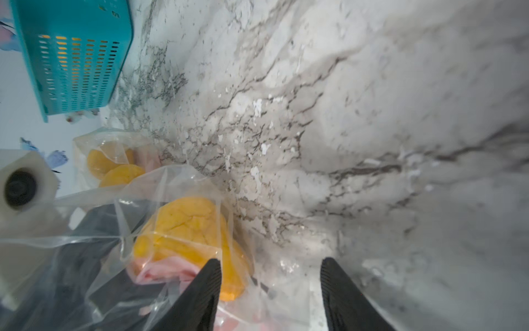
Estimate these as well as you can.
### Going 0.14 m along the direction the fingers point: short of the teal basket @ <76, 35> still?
Yes.

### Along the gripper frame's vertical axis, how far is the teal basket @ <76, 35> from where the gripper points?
Up 0.118 m.

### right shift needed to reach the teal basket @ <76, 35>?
No.

